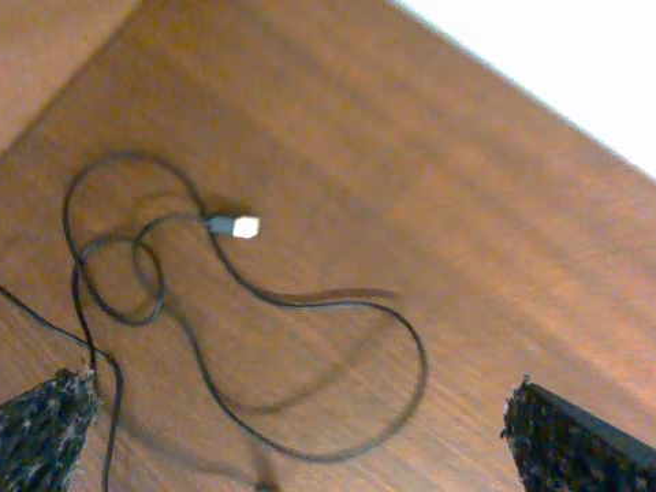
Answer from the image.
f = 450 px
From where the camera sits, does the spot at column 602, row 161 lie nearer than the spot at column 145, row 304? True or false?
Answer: false
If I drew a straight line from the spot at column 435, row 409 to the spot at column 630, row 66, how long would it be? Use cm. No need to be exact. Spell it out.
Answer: twenty-six centimetres
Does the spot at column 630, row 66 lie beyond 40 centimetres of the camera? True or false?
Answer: false
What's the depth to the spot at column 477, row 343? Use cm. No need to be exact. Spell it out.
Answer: thirty-one centimetres
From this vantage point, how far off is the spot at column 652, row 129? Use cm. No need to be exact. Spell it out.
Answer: thirty-two centimetres
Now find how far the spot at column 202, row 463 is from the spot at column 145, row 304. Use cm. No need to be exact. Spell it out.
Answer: eleven centimetres
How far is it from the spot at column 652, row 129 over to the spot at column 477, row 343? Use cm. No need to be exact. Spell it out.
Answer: nineteen centimetres
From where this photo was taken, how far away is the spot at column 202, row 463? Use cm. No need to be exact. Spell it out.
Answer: twenty-eight centimetres
